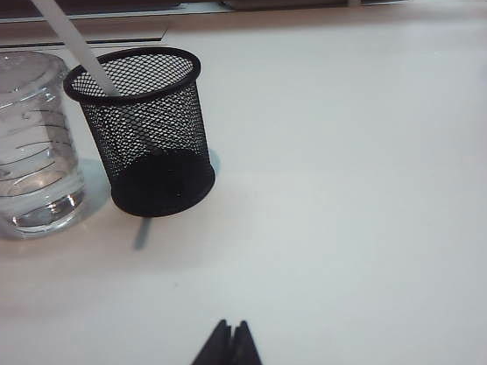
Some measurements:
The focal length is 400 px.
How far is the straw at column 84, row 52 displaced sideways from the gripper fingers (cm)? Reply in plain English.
The TCP must translate sideways to align with the straw at column 84, row 52, by 9.7 centimetres left.
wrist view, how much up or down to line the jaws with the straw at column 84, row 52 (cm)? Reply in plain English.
In the tool frame, the up-or-down offset from the tool line to the straw at column 84, row 52 is 2.7 centimetres up.
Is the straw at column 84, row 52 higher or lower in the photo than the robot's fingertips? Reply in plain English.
The straw at column 84, row 52 is higher in the photo.
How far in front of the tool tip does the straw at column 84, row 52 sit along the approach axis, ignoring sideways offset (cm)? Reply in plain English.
Measured along the approach axis, the fingertips are short of the straw at column 84, row 52 by 16.1 centimetres.
